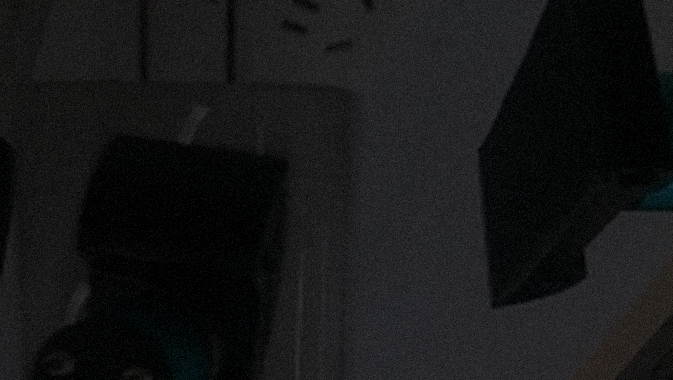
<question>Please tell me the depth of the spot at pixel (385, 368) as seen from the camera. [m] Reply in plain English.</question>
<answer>Around 0.353 m.</answer>
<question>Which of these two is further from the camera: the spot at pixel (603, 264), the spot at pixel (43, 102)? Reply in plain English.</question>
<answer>I'd go with the spot at pixel (603, 264).</answer>
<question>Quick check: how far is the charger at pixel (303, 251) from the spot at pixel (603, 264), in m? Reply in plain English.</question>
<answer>The distance is about 0.306 m.</answer>
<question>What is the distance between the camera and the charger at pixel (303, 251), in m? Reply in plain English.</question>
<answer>0.104 m.</answer>
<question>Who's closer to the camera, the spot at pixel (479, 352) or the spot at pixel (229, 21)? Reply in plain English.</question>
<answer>The spot at pixel (229, 21) is closer to the camera.</answer>
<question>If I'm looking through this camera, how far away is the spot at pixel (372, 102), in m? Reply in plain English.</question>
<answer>Close to 0.243 m.</answer>
